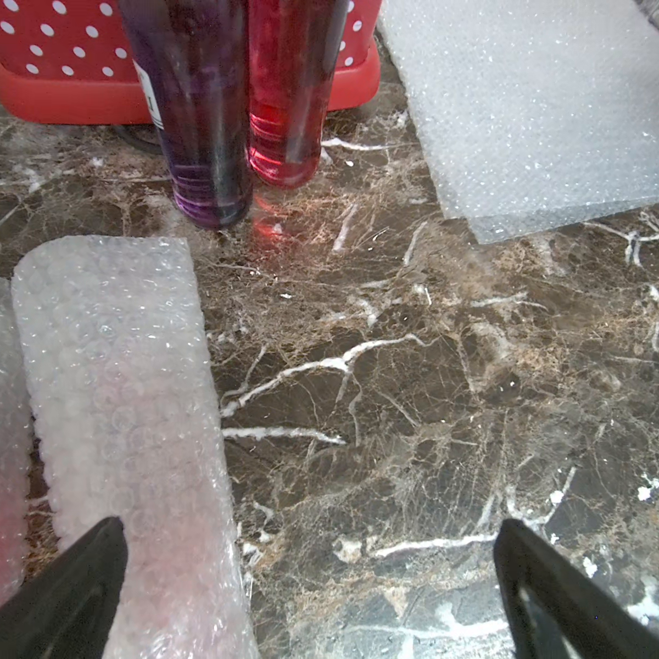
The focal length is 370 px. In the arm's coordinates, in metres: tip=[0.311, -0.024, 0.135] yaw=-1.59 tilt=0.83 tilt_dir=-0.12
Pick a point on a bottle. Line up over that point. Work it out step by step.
Bottle: at (295, 28)
Spot straight below the gripper: (286, 504)
Offset right in the image ≈ -0.005 m (measured parallel to the ground, though from here the point appears right of the landing spot)
Offset up in the image ≈ 0.206 m
Image right, in the arm's axes = (cos(yaw), sin(yaw)) = (cos(-1.59), sin(-1.59)) = (-0.019, -1.000)
Image up, in the arm's axes = (-sin(yaw), cos(yaw)) = (1.000, -0.019)
Move = offset right × image right + offset up × image up = -0.005 × (-0.019, -1.000) + 0.206 × (1.000, -0.019) = (0.206, 0.001) m
Goal = tip + move = (0.311, -0.024) + (0.206, 0.001) = (0.517, -0.023) m
Length of the move = √(0.206² + 0.001²) = 0.206 m
Lined up before the move (within 0.02 m)? 0.206 ≥ 0.02, so no
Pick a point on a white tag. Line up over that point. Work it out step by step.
White tag: at (145, 78)
Spot straight below the gripper: (286, 504)
Offset right in the image ≈ -0.072 m
Offset up in the image ≈ 0.172 m
Image right, in the arm's axes = (cos(yaw), sin(yaw)) = (cos(-1.59), sin(-1.59)) = (-0.019, -1.000)
Image up, in the arm's axes = (-sin(yaw), cos(yaw)) = (1.000, -0.019)
Move = offset right × image right + offset up × image up = -0.072 × (-0.019, -1.000) + 0.172 × (1.000, -0.019) = (0.173, 0.069) m
Goal = tip + move = (0.311, -0.024) + (0.173, 0.069) = (0.484, 0.045) m
Length of the move = √(0.173² + 0.069²) = 0.186 m
Lined up before the move (within 0.02 m)? 0.186 ≥ 0.02, so no
